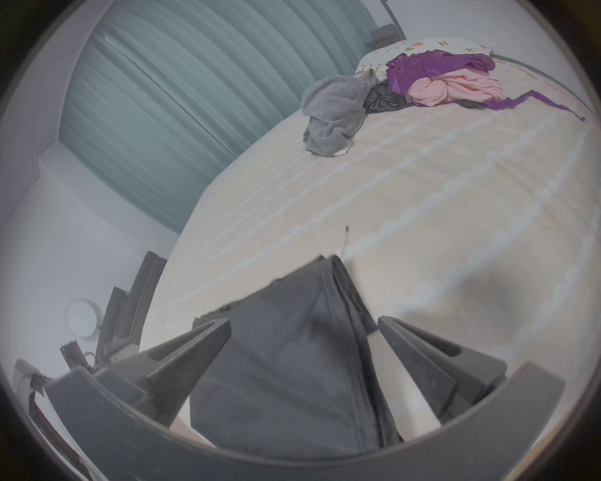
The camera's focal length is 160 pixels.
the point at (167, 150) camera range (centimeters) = 122.9
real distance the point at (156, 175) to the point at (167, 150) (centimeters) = 39.2
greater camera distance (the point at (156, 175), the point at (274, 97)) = point at (156, 175)
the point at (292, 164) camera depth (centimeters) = 39.0
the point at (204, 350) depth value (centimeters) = 6.0
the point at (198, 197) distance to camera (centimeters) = 172.6
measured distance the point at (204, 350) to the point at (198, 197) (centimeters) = 212.3
